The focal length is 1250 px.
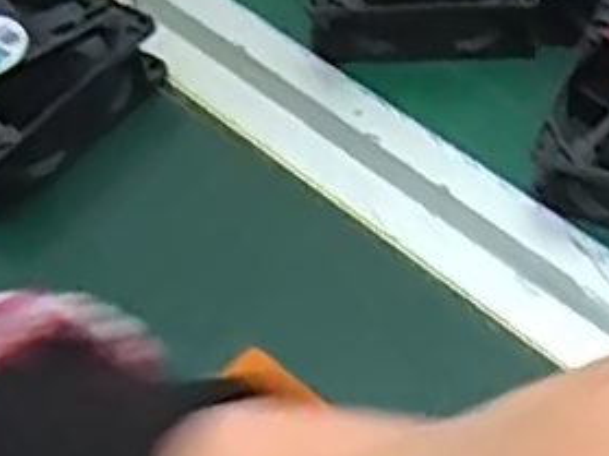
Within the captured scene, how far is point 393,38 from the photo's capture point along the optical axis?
42.9cm

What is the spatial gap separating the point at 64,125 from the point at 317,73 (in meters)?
0.086

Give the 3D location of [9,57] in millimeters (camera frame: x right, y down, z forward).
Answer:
(-94, -55, 417)

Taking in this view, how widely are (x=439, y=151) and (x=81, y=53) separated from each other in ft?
0.398

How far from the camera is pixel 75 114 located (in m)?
0.417

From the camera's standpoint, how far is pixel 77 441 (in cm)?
22.3

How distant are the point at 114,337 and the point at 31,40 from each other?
0.193 metres

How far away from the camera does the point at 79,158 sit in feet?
1.427

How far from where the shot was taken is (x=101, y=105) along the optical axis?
1.374 feet

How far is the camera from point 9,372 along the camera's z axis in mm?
225

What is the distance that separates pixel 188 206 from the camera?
0.478 meters

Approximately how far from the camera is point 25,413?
0.719ft

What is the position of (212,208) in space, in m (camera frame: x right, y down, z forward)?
(-0.034, -0.008, 0.485)

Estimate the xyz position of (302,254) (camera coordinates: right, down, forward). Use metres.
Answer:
(-0.001, 0.011, 0.519)

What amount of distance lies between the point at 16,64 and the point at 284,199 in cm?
12.1

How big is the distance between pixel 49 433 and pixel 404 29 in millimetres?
242

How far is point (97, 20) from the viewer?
42.3 cm
